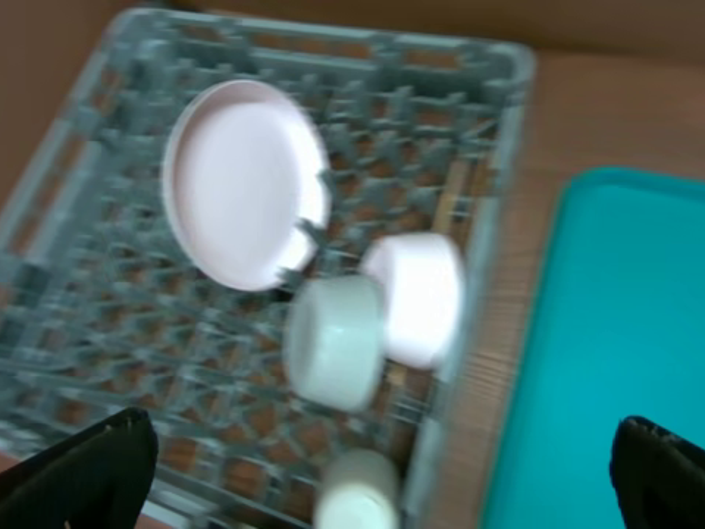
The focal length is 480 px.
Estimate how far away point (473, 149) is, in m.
0.52
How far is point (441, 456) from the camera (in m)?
0.44
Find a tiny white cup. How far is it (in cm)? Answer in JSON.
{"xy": [359, 492], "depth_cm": 33.8}
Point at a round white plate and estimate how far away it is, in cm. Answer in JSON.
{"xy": [240, 185], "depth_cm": 43.7}
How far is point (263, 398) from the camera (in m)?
0.47
